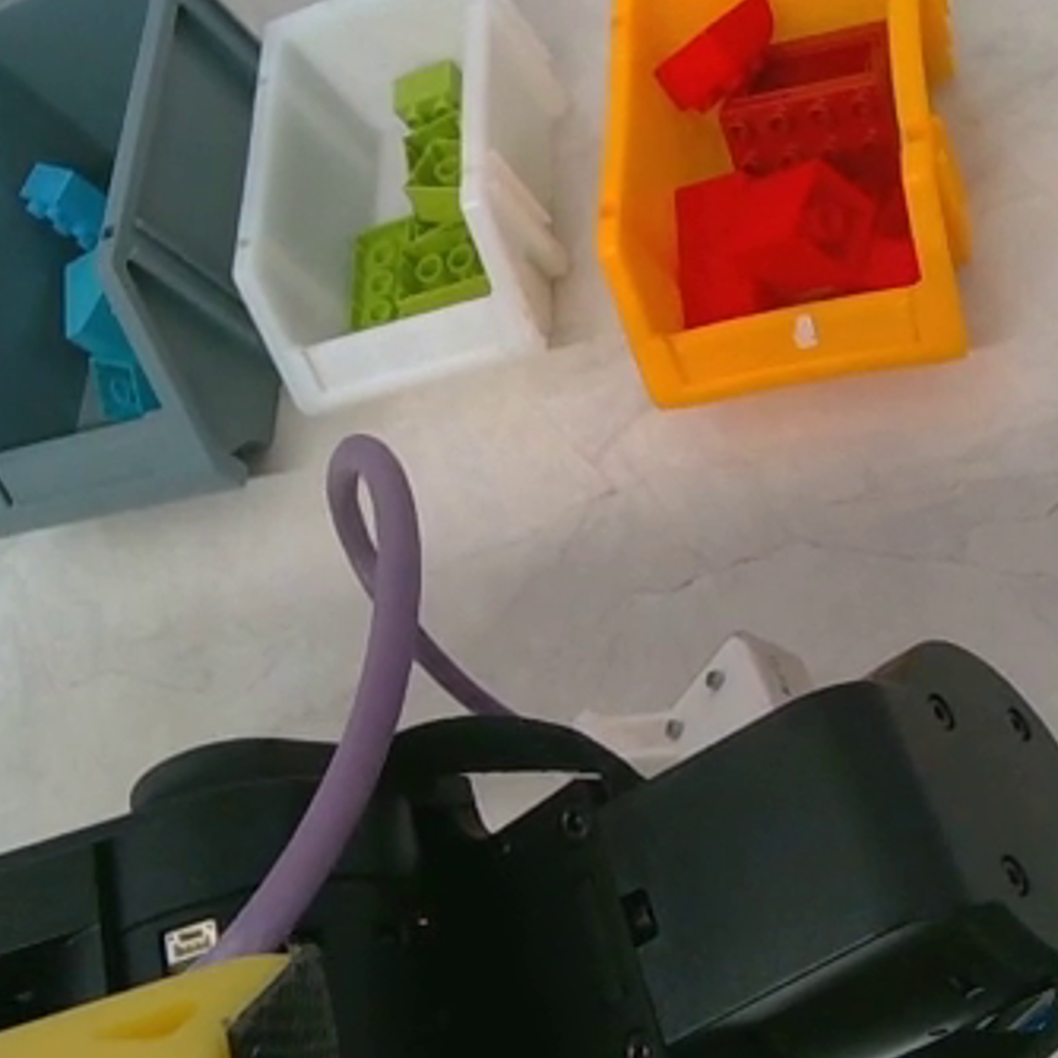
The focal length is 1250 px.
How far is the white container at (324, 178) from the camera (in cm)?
55.0
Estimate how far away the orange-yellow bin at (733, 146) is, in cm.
44.7
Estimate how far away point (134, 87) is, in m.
0.53
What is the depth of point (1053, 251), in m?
0.46
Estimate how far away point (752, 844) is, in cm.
18.0
